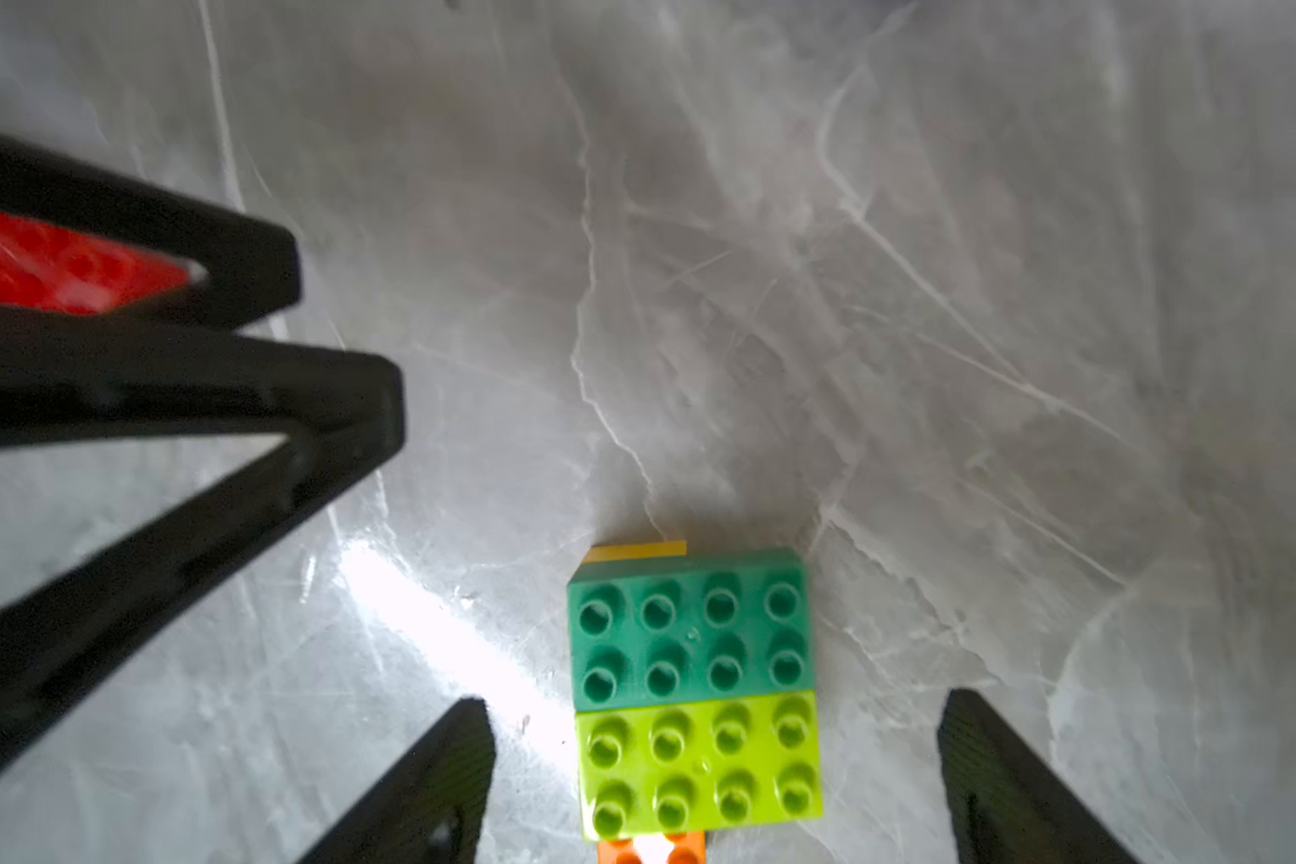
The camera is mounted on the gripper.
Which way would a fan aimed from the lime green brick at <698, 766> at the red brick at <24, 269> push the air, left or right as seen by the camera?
Left.
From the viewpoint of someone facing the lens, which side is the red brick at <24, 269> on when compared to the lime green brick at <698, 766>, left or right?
Right.
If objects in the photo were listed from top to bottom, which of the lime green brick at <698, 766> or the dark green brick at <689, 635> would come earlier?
The dark green brick.
